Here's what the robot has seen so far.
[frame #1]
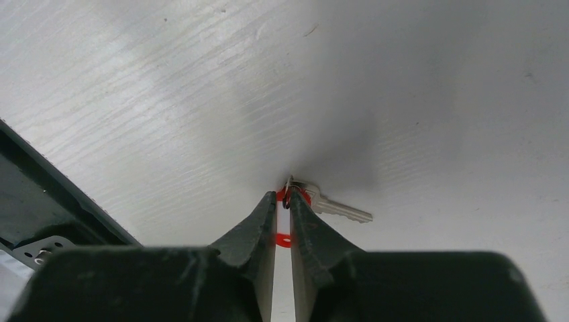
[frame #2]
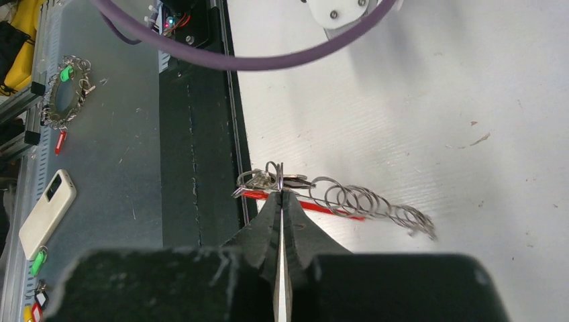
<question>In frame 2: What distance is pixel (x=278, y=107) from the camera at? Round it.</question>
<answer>It's roughly 35 cm from the lens.</answer>
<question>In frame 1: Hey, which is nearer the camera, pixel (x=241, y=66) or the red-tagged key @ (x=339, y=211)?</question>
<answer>Pixel (x=241, y=66) is nearer.</answer>
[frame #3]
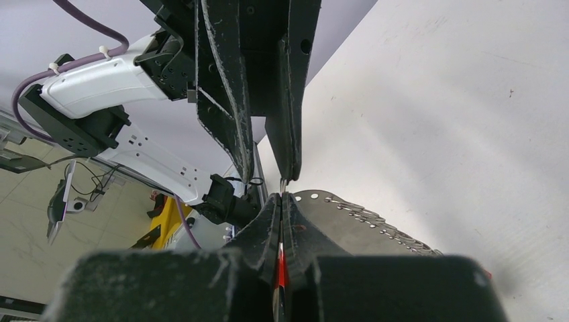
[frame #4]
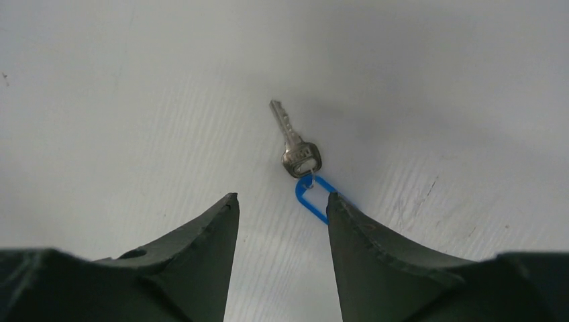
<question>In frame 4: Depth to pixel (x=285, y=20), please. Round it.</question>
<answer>It's about 18 cm away.</answer>
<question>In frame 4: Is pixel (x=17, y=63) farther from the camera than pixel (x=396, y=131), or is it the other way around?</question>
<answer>My answer is pixel (x=17, y=63).</answer>
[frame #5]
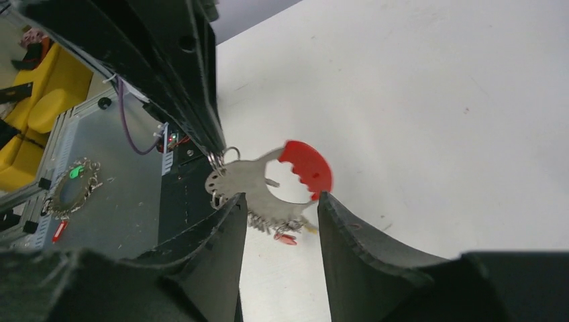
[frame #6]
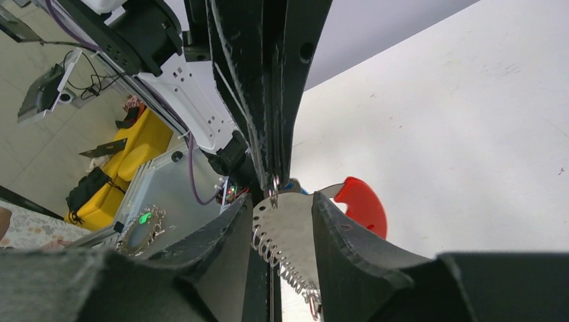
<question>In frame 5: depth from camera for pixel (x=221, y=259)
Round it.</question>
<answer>Maybe 9 cm.</answer>
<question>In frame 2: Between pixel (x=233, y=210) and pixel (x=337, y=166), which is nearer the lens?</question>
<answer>Pretty sure it's pixel (x=337, y=166).</answer>
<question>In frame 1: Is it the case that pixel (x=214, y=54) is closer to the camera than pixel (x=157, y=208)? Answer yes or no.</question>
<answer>yes</answer>
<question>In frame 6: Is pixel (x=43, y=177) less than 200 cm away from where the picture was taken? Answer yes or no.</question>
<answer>no</answer>
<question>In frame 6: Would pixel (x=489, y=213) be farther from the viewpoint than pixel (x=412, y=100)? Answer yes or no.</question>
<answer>no</answer>
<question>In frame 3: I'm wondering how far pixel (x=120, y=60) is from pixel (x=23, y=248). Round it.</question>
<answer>Approximately 281 cm.</answer>
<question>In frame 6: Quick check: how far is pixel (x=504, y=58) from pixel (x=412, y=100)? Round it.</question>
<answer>Around 17 cm.</answer>
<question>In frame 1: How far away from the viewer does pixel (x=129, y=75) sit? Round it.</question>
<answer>Maybe 13 cm.</answer>
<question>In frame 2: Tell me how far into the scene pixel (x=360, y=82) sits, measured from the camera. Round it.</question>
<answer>Estimated at 31 cm.</answer>
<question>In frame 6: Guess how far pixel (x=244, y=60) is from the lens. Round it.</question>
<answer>The depth is 13 cm.</answer>
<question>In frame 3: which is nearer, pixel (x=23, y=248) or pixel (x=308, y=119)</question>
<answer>Pixel (x=308, y=119) is closer to the camera.</answer>
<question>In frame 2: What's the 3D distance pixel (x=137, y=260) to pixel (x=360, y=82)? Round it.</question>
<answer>approx 31 cm</answer>
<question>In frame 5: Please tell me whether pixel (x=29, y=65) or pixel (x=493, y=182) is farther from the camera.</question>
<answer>Pixel (x=29, y=65), by depth.</answer>
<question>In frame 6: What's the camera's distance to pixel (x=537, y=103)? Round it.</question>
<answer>43 cm, roughly.</answer>
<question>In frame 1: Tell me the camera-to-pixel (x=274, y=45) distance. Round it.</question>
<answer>Approximately 11 cm.</answer>
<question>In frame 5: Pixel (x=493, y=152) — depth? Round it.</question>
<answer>Close to 39 cm.</answer>
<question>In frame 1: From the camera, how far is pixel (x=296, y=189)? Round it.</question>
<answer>15 cm or so.</answer>
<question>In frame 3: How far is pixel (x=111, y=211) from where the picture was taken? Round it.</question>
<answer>It's roughly 298 cm from the lens.</answer>
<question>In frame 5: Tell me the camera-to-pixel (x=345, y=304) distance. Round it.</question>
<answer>It's 8 cm away.</answer>
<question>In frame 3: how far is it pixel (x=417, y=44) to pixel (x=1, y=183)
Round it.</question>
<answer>Roughly 330 cm.</answer>
